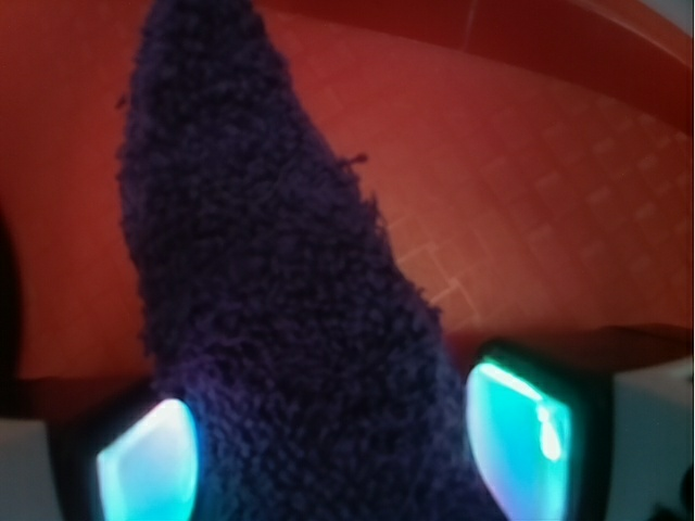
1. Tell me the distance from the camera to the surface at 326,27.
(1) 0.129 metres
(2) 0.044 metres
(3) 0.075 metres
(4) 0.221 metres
3
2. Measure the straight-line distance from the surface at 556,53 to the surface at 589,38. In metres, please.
0.008 metres
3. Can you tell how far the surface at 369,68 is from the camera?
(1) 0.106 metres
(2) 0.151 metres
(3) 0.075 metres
3
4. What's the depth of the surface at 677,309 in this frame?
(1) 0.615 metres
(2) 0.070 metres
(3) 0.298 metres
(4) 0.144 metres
2
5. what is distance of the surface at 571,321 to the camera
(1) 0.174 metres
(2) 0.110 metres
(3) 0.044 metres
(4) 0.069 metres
4
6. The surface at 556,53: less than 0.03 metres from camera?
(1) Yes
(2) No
2
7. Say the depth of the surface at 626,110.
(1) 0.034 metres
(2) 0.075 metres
2
